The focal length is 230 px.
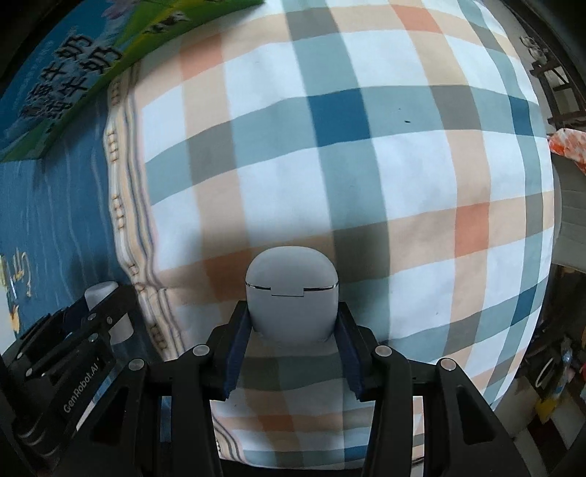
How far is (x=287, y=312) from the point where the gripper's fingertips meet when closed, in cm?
3.0

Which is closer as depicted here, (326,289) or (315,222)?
(326,289)

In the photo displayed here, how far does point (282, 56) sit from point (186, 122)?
0.071 meters

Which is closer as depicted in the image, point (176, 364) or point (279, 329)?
point (176, 364)

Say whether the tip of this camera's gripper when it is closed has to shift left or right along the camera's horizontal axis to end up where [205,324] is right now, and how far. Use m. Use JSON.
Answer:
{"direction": "left", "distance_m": 0.061}

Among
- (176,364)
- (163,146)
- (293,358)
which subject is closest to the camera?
(176,364)

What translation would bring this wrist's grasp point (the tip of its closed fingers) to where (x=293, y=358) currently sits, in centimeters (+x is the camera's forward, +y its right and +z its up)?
(1.2, 0.1, -3.7)

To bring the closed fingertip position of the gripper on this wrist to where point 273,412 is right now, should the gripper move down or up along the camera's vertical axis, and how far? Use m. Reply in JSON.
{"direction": "down", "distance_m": 0.105}

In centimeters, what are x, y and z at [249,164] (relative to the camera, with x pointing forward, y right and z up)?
(11.6, -2.3, 4.6)

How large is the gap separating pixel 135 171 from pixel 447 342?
0.835ft

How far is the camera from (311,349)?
0.450ft

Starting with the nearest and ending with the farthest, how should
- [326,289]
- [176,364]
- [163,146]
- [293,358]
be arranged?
[176,364] → [326,289] → [163,146] → [293,358]

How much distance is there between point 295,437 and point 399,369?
18.2 cm

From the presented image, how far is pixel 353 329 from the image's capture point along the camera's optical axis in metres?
0.089

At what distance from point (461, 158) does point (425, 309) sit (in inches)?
3.80

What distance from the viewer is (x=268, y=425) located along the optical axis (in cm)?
16.4

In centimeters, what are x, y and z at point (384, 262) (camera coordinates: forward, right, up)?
(11.9, 5.2, -0.7)

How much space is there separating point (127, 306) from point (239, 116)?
0.151 metres

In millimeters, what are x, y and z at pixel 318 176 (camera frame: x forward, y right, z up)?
(113, 14, 38)

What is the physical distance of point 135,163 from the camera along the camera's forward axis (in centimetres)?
12.2

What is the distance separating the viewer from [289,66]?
0.098m

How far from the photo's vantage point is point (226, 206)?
12.3 cm

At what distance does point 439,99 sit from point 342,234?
0.105m

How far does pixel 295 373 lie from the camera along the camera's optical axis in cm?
14.4

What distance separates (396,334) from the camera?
0.128m

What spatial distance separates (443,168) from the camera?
0.101 metres

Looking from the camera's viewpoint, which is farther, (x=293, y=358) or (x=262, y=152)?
(x=293, y=358)
